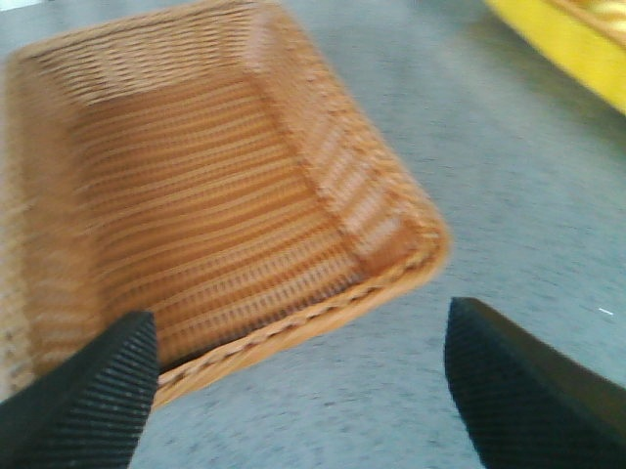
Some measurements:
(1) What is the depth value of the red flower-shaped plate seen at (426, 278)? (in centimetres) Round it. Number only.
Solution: Not in this picture.
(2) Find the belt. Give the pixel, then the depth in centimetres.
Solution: No belt in view.
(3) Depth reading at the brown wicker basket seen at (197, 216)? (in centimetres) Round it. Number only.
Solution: 36
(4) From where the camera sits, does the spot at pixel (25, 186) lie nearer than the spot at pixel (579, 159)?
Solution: Yes.
